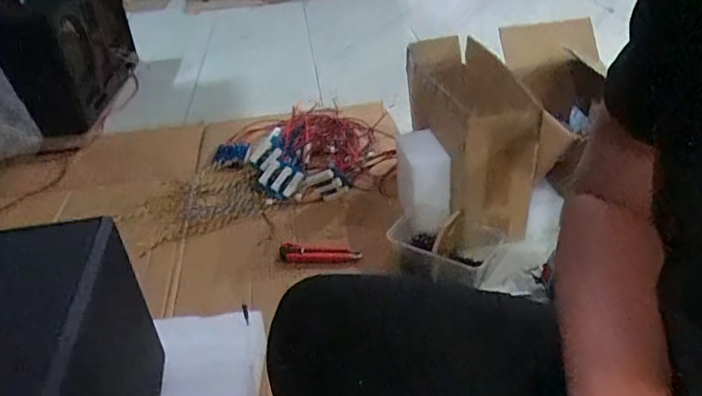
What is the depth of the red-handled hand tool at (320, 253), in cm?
99.3
